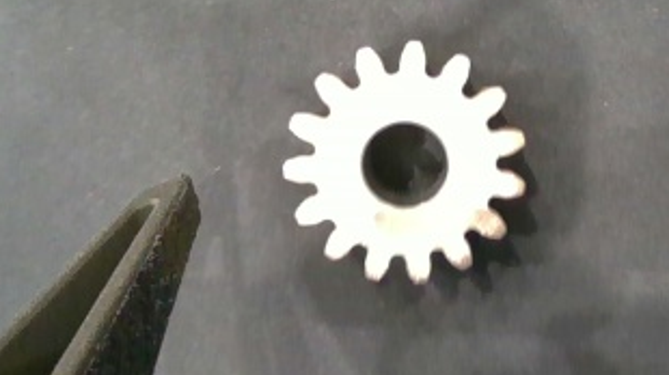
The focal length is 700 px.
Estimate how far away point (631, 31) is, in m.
0.141
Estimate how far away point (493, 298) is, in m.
0.152
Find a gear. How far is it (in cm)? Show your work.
Position in the image: (437, 205)
Edges: (326, 73), (465, 230)
Size in pixels = √((465 − 326)² + (230 − 73)²) = 210 px
Real size ≈ 3.8 cm
Distance from the camera = focal length × real size / size in pixels = 700 × 3.8 / 210 = 12.7 cm
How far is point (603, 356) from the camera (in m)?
0.155
